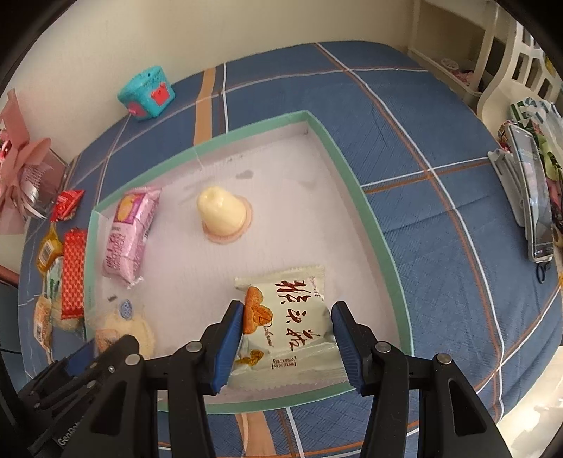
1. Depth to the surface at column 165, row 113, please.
About 278 mm.
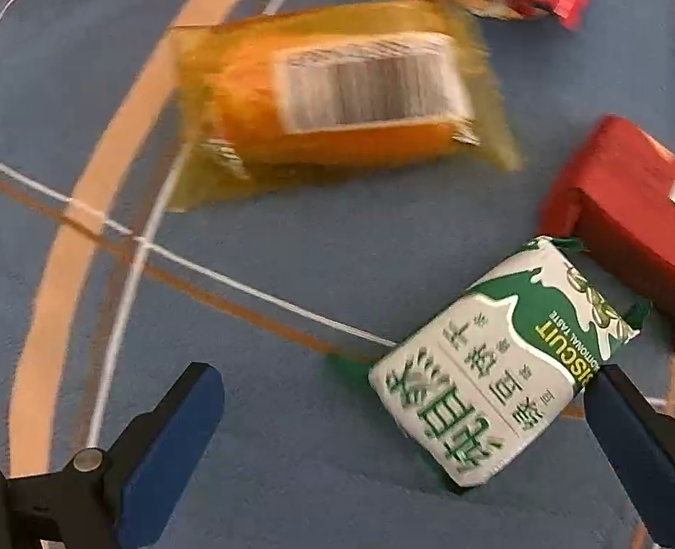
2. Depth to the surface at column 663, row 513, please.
About 57 mm.
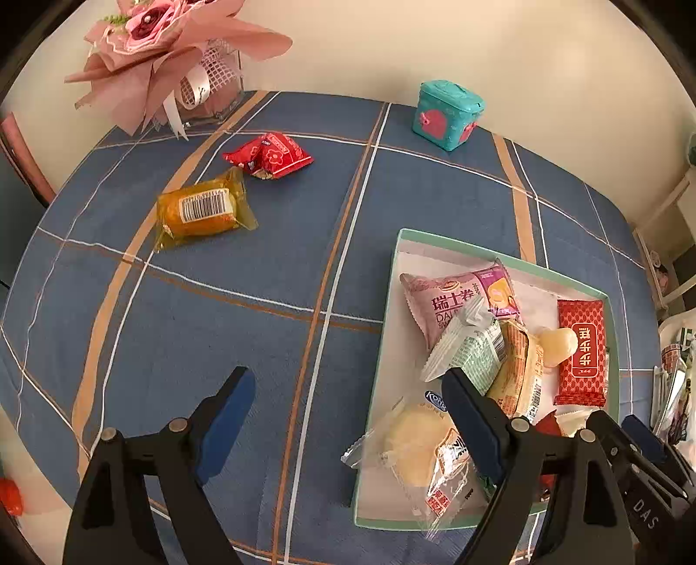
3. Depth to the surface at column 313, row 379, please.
About 194 mm.
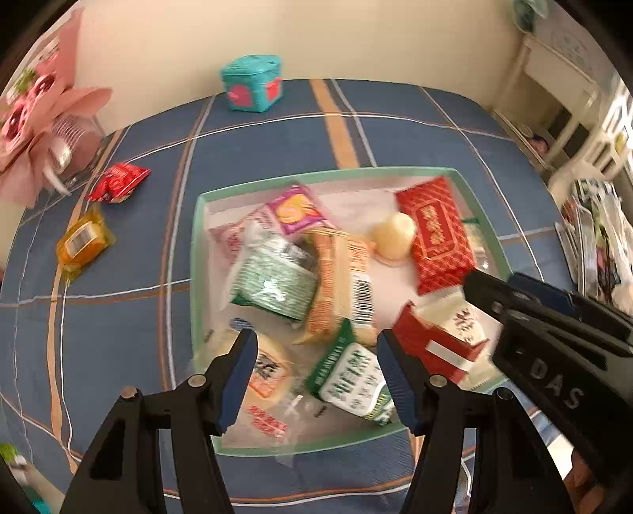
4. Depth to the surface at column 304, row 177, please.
About 224 mm.
